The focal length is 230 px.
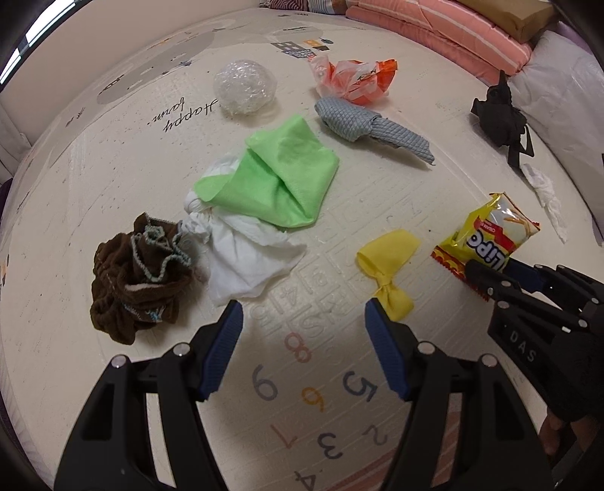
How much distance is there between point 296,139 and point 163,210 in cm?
13.4

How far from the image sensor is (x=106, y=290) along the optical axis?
0.096 metres

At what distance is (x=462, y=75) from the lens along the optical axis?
0.315 m

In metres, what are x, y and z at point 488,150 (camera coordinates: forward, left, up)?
(0.215, -0.247, 0.125)

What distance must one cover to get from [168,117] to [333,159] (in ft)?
0.775

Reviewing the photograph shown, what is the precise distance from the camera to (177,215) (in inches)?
7.13

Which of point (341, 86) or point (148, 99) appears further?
point (148, 99)

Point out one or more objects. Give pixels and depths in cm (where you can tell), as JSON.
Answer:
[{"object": "clear plastic ball", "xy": [245, 87]}, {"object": "brown cloth", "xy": [136, 279], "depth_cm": 10.4}, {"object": "yellow bow-shaped scrap", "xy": [389, 264], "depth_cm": 15.5}, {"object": "grey cloth", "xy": [370, 126], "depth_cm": 18.1}, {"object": "crumpled white tissue", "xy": [245, 257], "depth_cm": 14.3}, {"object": "orange plastic bag", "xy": [355, 77], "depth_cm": 18.7}]

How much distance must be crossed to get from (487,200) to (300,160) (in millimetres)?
198

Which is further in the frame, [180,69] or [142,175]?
[180,69]

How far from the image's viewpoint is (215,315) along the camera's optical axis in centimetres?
14.9

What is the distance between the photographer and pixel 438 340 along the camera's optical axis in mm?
138

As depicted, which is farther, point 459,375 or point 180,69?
point 180,69

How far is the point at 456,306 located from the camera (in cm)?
14.7

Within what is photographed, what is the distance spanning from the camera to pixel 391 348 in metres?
0.081

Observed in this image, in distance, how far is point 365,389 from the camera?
0.129 m

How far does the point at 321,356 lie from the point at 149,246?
0.125 metres

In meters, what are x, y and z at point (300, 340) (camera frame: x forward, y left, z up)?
(0.143, 0.002, -0.063)
